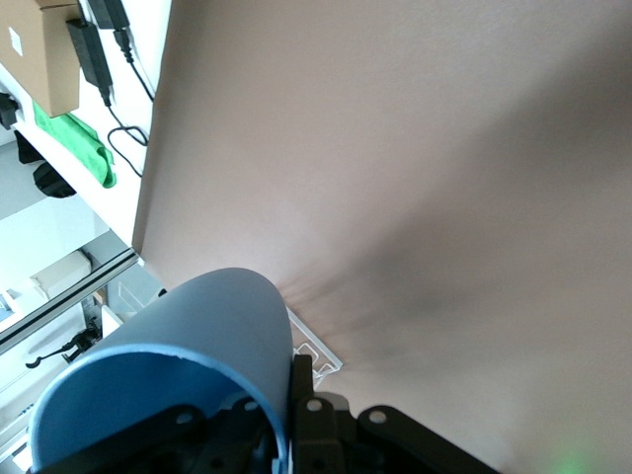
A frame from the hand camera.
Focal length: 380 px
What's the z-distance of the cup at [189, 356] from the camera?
Approx. 11.0 cm

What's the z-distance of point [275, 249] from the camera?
Approx. 71.8 cm

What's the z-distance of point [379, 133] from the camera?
Approx. 44.6 cm

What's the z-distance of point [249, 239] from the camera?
Approx. 75.3 cm

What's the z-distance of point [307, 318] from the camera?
Approx. 79.6 cm

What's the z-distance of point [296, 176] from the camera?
Approx. 56.9 cm

